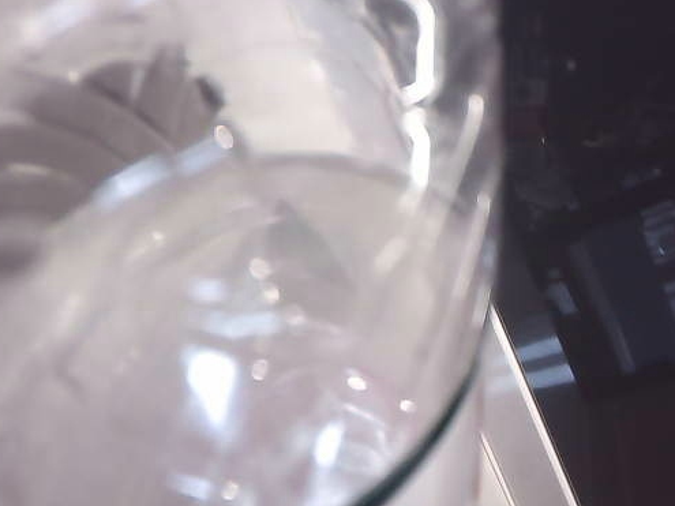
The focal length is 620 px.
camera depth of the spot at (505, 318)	21.6 inches
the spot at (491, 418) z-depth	21.7 inches
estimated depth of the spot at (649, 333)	20.3 inches
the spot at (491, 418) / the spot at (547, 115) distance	10.5 inches
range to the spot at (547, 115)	19.2 inches
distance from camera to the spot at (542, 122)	19.3 inches
